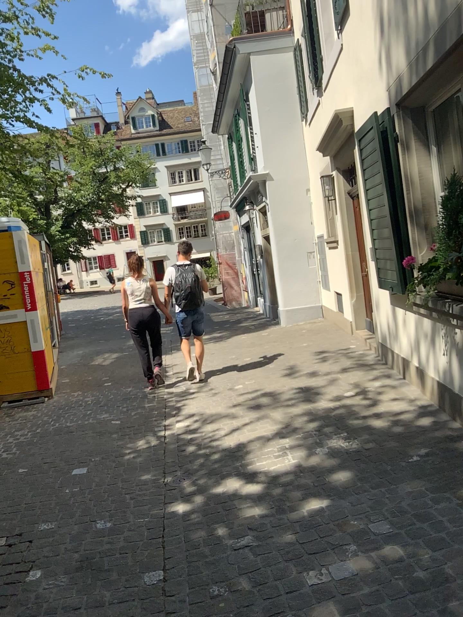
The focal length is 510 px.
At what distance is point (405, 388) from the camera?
458 cm

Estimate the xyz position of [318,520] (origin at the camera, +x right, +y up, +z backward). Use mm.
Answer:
(451, -1123, -2701)

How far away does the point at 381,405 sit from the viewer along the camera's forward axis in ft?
14.0

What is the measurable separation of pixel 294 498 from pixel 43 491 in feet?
5.96

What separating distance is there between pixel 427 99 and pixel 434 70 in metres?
0.54

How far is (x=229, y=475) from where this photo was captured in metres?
3.49

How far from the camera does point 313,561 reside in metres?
2.37

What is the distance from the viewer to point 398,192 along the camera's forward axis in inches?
165

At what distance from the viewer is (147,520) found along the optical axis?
10.0 ft

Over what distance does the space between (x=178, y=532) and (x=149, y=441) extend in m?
1.60

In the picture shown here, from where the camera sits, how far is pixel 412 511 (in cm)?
262

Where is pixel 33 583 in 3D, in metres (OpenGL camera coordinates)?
(-0.98, -1.37, -2.55)

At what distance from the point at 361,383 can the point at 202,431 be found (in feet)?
5.38

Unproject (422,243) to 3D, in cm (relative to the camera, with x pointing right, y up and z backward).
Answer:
(154, 51, -417)

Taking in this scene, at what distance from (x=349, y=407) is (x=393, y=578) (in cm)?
227

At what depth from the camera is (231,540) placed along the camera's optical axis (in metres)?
2.68

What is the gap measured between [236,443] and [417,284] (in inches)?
77.3

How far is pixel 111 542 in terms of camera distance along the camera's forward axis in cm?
286
